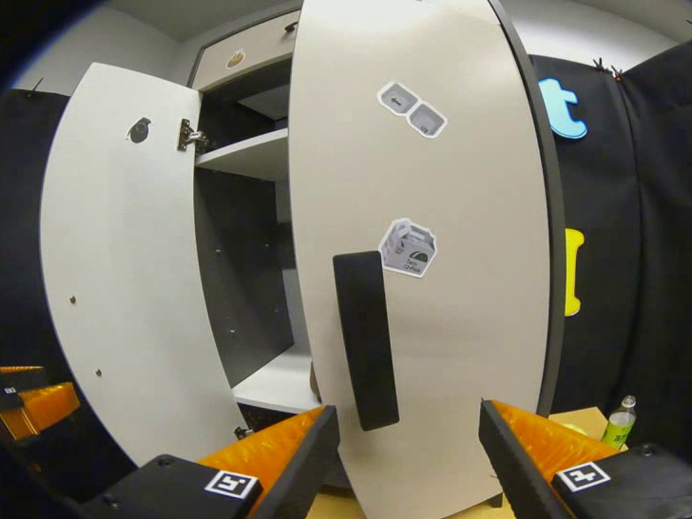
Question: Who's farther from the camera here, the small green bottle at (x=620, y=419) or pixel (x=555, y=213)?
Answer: The small green bottle at (x=620, y=419).

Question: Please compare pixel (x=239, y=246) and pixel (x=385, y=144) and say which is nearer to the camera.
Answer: Pixel (x=385, y=144).

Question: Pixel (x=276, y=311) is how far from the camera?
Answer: ~0.684 m.

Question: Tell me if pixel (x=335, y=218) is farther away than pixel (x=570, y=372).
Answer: No.

